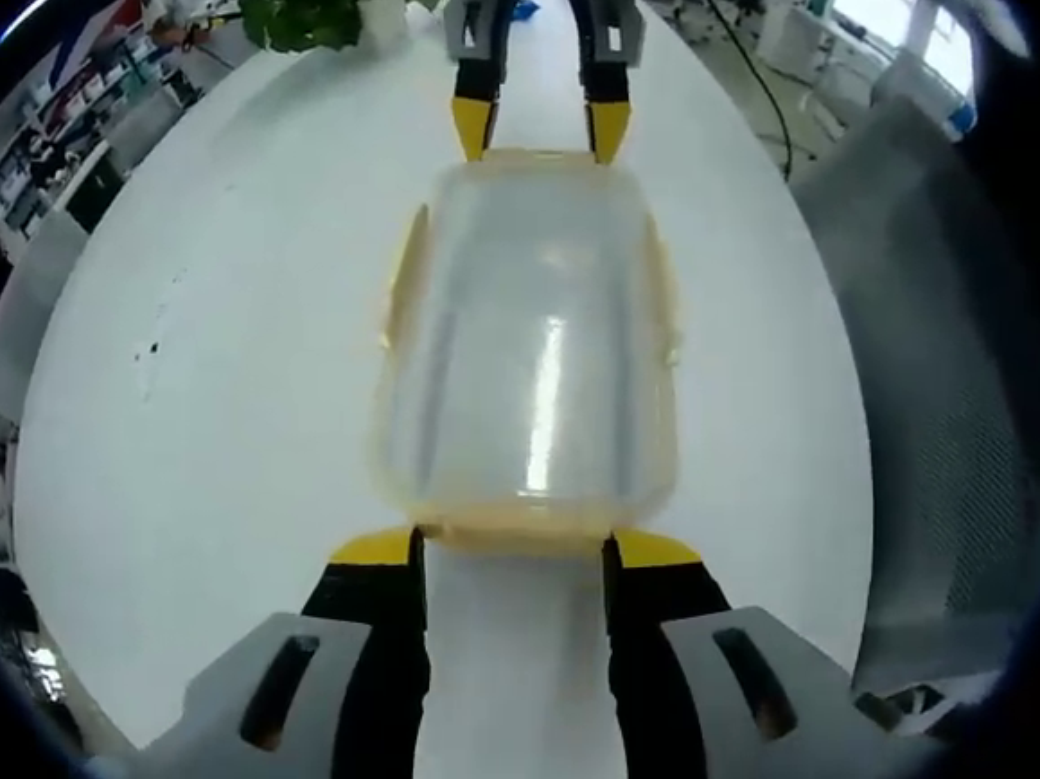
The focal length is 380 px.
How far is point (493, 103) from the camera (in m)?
0.176
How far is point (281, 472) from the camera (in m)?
0.193
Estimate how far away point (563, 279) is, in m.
0.238
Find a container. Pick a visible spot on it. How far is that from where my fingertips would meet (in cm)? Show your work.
Where the fingertips would meet: pixel (503, 499), depth ≈ 12.4 cm
Container: pixel (525, 404), depth ≈ 20.6 cm
Forward = object depth − fingertip depth = 20.6 − 12.4 = 8.2 cm
Right of the fingertips ≈ 1.1 cm
Down from the fingertips ≈ -2.2 cm
Total distance = √(forward² + right² + down²) = √(8.2² + 1.1² + (-2.2)²) = 8.6 cm
